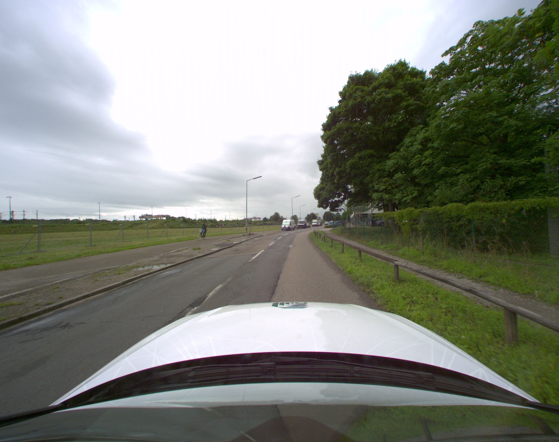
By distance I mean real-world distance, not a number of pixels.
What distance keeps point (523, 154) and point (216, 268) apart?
12.8 metres

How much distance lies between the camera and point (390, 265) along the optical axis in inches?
258

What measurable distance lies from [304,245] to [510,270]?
10266mm

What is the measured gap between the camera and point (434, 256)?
723cm

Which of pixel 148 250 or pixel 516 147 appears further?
pixel 148 250

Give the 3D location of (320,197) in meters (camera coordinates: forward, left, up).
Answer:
(23.54, -4.58, 2.54)

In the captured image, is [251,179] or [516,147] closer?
[516,147]

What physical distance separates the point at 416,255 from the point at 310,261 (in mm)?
3838

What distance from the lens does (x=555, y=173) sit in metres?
8.65

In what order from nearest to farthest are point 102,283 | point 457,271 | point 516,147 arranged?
point 457,271 → point 102,283 → point 516,147

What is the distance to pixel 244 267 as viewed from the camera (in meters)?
7.63

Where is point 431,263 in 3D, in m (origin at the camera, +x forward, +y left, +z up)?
(6.68, -4.78, -1.33)

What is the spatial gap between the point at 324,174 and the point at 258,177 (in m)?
14.8

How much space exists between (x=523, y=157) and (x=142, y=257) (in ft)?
59.1

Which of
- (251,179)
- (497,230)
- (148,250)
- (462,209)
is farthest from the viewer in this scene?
(251,179)

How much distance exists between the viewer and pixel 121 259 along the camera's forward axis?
11.0 metres

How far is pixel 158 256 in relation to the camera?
12377 millimetres

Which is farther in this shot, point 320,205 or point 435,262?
point 320,205

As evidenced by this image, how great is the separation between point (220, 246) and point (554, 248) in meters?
17.7

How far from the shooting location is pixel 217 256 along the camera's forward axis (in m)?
11.8

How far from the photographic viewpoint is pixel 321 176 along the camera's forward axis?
21376mm

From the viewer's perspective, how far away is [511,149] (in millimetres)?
10049

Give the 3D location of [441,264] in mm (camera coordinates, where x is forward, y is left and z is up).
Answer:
(6344, -4849, -1281)
